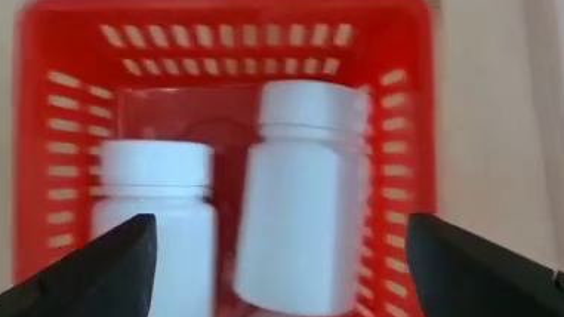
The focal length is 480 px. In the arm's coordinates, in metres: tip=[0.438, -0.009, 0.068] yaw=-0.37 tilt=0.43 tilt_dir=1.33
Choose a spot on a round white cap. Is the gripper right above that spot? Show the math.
Round white cap: pixel (142, 162)
Spot straight below the gripper: (289, 224)
Error right in the picture ≈ -0.045 m
Error up in the picture ≈ 0.018 m
Picture right, in the arm's axes = (cos(yaw), sin(yaw)) = (cos(-0.37), sin(-0.37)) = (0.932, -0.362)
Picture up, in the arm's axes = (-sin(yaw), cos(yaw)) = (0.362, 0.932)
Move = error right * picture right + error up * picture up = -0.045 * (0.932, -0.362) + 0.018 * (0.362, 0.932) = (-0.035, 0.033) m
Target = tip + move = (0.438, -0.009) + (-0.035, 0.033) = (0.403, 0.024) m
Length of the move = sqrt((-0.035)^2 + 0.033^2) = 0.048 m
Lined up (within 0.02 m)? 0.048 >= 0.02, so no
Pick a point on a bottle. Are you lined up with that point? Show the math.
Bottle: pixel (304, 199)
Spot straight below the gripper: (289, 224)
Error right in the picture ≈ 0.005 m
Error up in the picture ≈ 0.007 m
Picture right, in the arm's axes = (cos(yaw), sin(yaw)) = (cos(-0.37), sin(-0.37)) = (0.932, -0.362)
Picture up, in the arm's axes = (-sin(yaw), cos(yaw)) = (0.362, 0.932)
Move = error right * picture right + error up * picture up = 0.005 * (0.932, -0.362) + 0.007 * (0.362, 0.932) = (0.007, 0.005) m
Target = tip + move = (0.438, -0.009) + (0.007, 0.005) = (0.445, -0.004) m
Length of the move = sqrt(0.007^2 + 0.005^2) = 0.009 m
Lined up (within 0.02 m)? 0.009 < 0.02, so yes
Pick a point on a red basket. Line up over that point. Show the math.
Red basket: pixel (147, 65)
Spot straight below the gripper: (289, 224)
Error right in the picture ≈ -0.048 m
Error up in the picture ≈ 0.053 m
Picture right, in the arm's axes = (cos(yaw), sin(yaw)) = (cos(-0.37), sin(-0.37)) = (0.932, -0.362)
Picture up, in the arm's axes = (-sin(yaw), cos(yaw)) = (0.362, 0.932)
Move = error right * picture right + error up * picture up = -0.048 * (0.932, -0.362) + 0.053 * (0.362, 0.932) = (-0.026, 0.067) m
Target = tip + move = (0.438, -0.009) + (-0.026, 0.067) = (0.412, 0.058) m
Length of the move = sqrt((-0.026)^2 + 0.067^2) = 0.072 m
Lined up already (within 0.02 m)? 0.072 >= 0.02, so no
